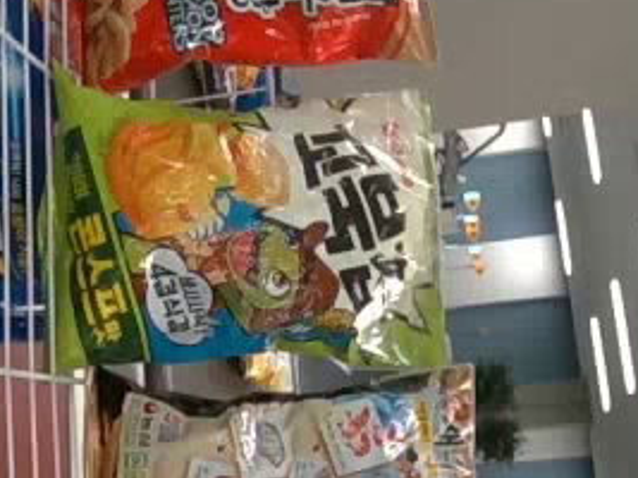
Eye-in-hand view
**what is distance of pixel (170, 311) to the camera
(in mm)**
475 mm

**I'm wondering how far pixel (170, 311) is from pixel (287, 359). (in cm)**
109.7 cm

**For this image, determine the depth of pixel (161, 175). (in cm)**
46.9 cm

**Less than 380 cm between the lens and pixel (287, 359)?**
yes

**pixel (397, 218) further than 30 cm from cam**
yes

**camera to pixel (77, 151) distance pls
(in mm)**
468 mm

